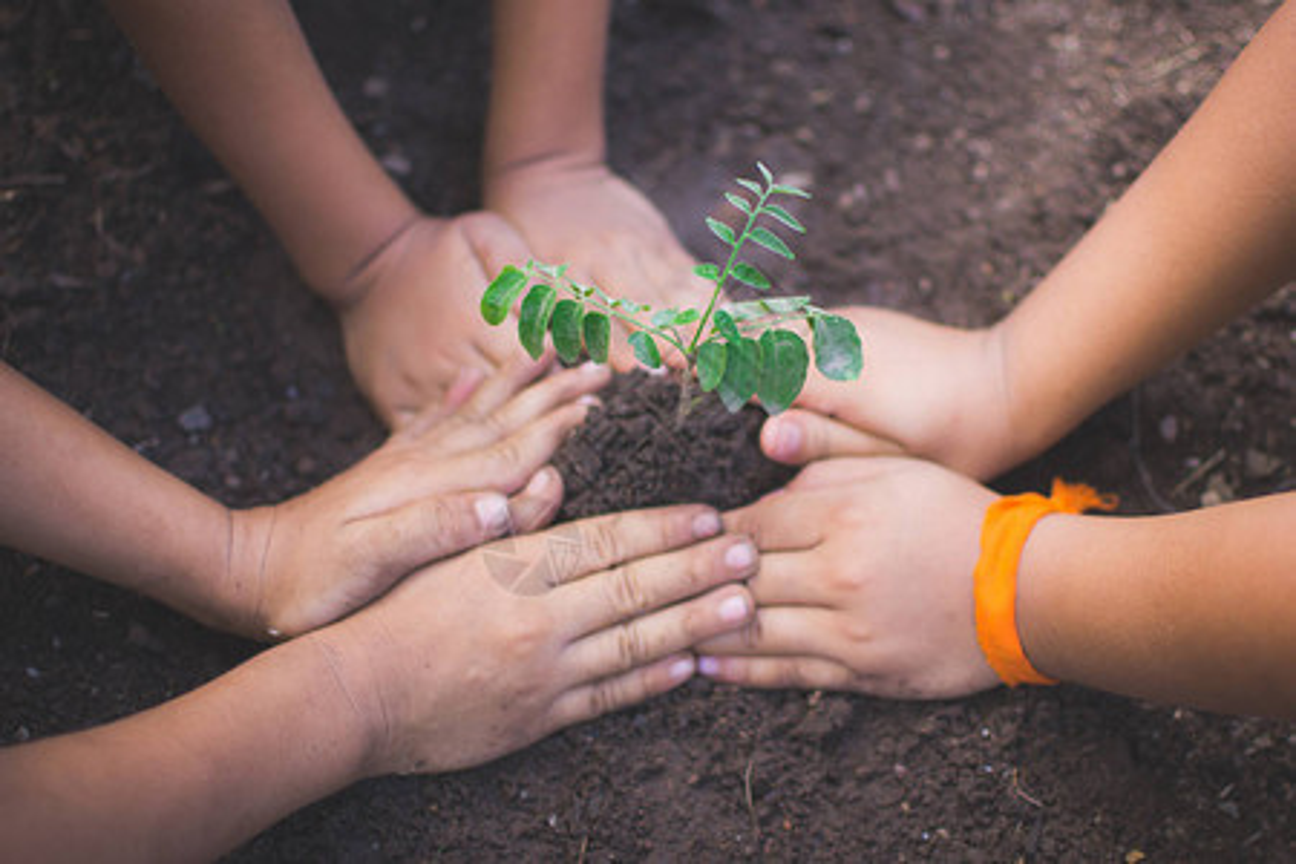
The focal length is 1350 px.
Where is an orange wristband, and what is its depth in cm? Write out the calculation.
Pixel: (1003, 574)
Edges: (995, 672), (1055, 479)
Size in the image = sqrt((1055 - 995)^2 + (672 - 479)^2) = 202 px
Real size: about 6.3 cm
Distance = focal length * real size / size in the image = 1350 * 6.3 / 202 = 42.1 cm
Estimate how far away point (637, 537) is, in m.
0.428
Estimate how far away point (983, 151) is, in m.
0.570
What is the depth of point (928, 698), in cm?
43.2
